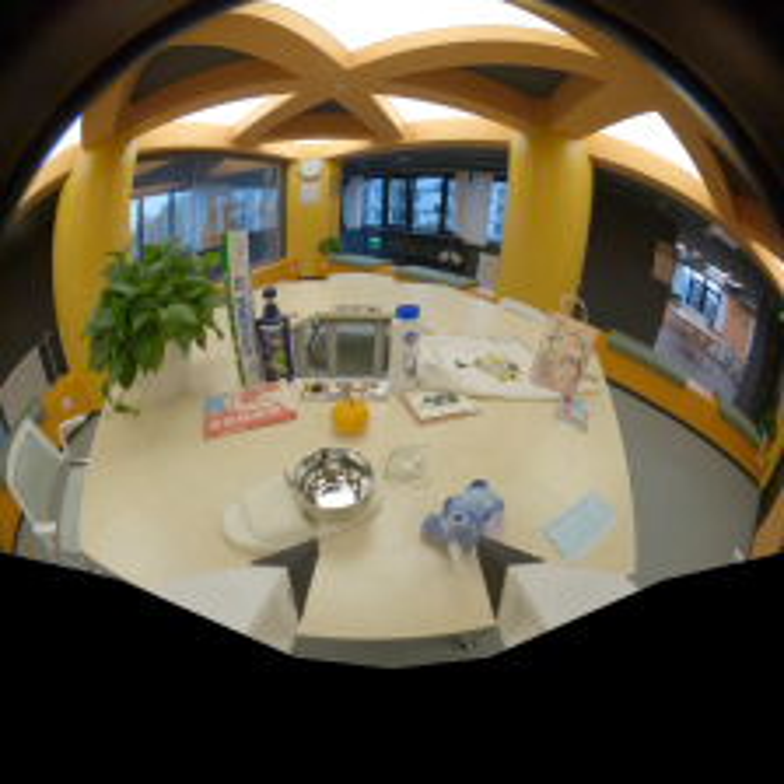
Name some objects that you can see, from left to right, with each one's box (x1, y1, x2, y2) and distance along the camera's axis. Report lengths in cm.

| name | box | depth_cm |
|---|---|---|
| red book | [203, 382, 298, 441] | 63.8 |
| dark blue bottle | [256, 287, 294, 382] | 65.2 |
| stainless steel bowl | [290, 448, 374, 522] | 41.7 |
| green potted plant | [318, 238, 343, 259] | 486.0 |
| orange fruit | [332, 399, 368, 438] | 56.2 |
| clear glass cup | [385, 441, 430, 490] | 52.5 |
| white tote bag | [416, 332, 560, 399] | 86.7 |
| blue plush toy | [424, 480, 504, 553] | 37.8 |
| pink paper bag | [528, 294, 598, 399] | 73.8 |
| blue face mask | [542, 490, 616, 564] | 40.5 |

